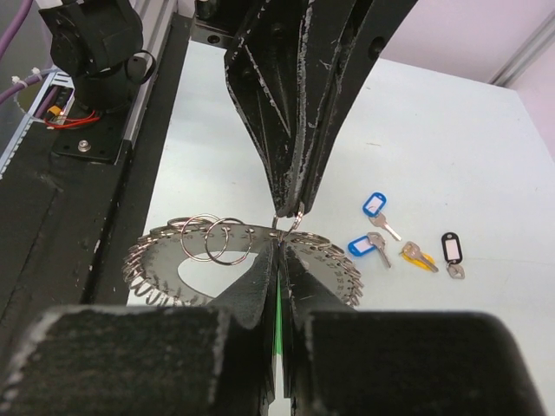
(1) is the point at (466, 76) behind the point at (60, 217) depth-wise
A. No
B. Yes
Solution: B
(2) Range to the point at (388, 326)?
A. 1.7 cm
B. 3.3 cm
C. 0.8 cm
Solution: B
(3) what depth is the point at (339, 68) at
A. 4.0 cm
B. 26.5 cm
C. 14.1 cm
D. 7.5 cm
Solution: C
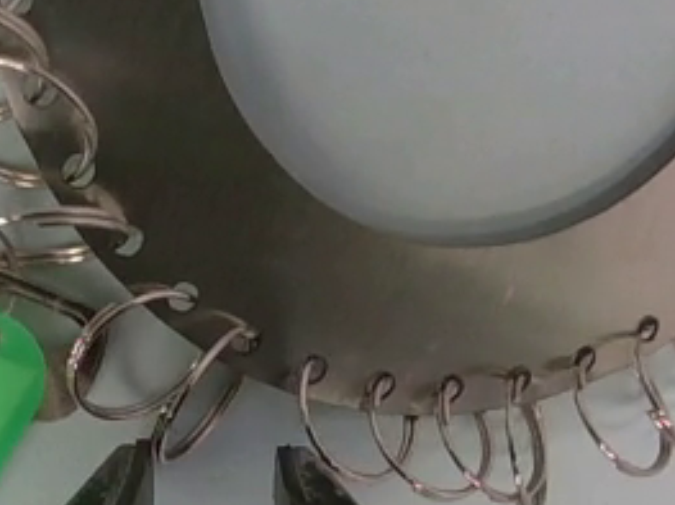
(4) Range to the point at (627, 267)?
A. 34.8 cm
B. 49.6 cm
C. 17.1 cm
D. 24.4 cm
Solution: C
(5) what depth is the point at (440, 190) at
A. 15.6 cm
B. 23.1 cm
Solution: A
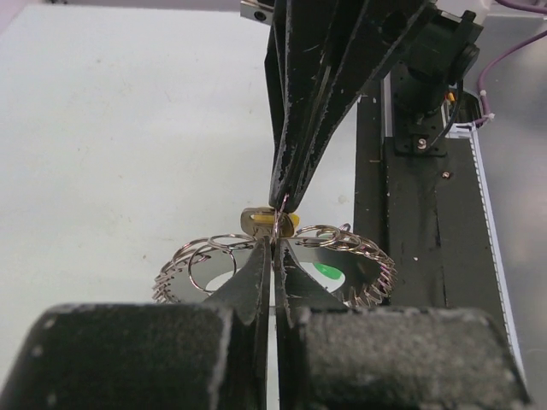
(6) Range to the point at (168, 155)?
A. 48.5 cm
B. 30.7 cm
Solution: A
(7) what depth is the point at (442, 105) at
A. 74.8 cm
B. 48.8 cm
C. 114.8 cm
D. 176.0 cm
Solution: B
